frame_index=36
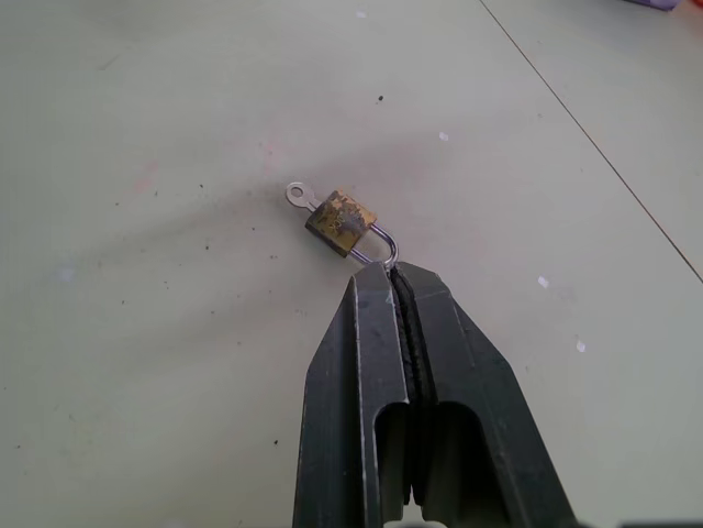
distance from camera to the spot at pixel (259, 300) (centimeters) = 15
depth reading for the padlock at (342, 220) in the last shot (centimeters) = 17
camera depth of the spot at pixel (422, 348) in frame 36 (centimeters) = 7
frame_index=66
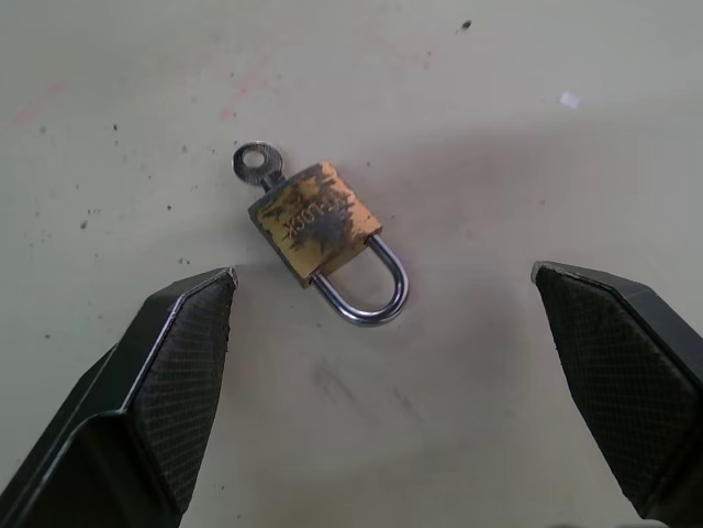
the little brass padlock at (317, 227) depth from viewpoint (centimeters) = 10
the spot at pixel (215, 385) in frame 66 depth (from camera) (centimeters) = 8
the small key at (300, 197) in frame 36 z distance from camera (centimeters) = 18
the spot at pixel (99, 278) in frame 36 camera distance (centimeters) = 14
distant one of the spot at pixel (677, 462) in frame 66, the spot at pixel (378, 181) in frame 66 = spot at pixel (378, 181) in frame 66
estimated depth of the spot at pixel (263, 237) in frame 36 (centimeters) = 17
